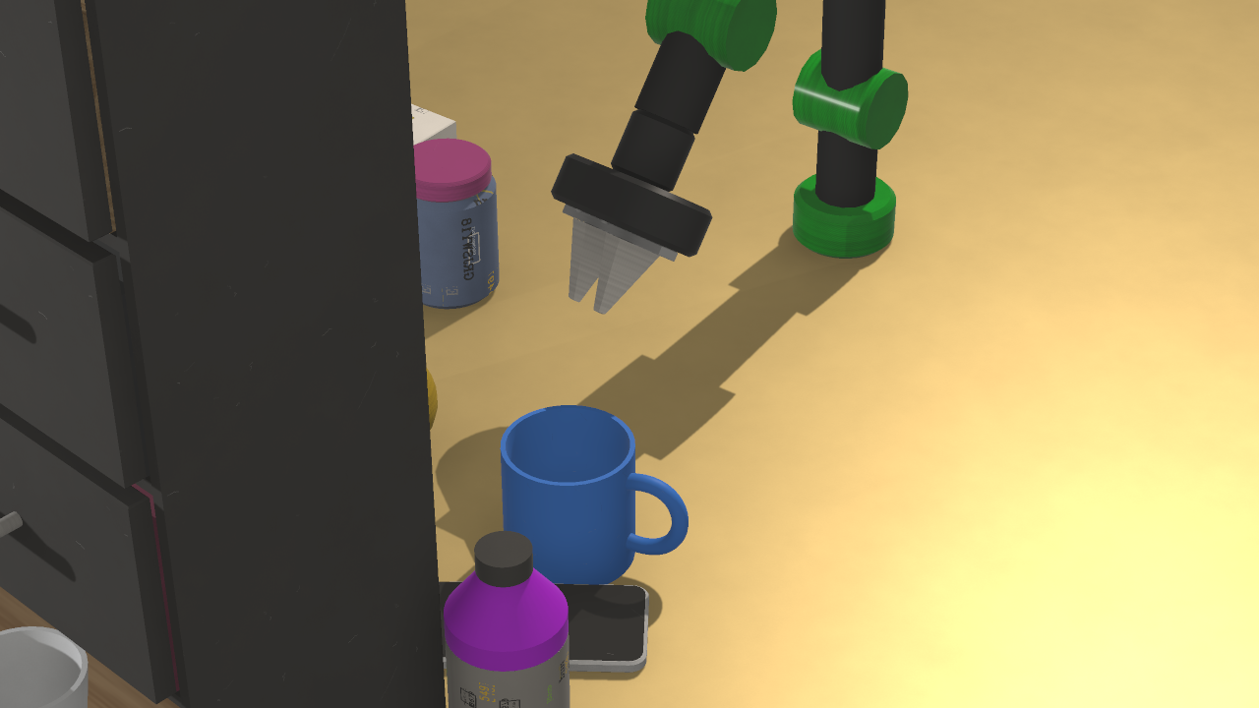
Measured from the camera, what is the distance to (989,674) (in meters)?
1.408

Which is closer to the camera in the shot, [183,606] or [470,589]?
[183,606]

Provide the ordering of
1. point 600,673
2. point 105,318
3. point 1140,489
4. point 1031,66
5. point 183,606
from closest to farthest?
point 105,318
point 183,606
point 600,673
point 1140,489
point 1031,66

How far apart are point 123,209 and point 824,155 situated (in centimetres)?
79.1

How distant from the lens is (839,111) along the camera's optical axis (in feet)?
5.594

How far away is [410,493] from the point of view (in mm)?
1248

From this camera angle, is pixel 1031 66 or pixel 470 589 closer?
pixel 470 589

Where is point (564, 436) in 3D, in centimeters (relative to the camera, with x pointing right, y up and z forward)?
(-3.9, -4.9, 149.6)

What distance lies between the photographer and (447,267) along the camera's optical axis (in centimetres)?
168.7

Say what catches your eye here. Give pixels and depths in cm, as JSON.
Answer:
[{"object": "bottle", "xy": [507, 631], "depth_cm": 128.4}, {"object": "jar", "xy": [455, 222], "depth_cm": 166.8}]

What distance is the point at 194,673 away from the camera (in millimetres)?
1181

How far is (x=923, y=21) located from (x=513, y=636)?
934 mm

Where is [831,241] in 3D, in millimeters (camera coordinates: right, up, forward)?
(141, 79, 1754)

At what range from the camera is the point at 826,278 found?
5.721 feet

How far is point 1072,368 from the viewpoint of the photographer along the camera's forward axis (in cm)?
165.4

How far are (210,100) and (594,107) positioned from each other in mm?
916

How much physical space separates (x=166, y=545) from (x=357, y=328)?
0.133m

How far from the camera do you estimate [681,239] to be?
4.868 feet
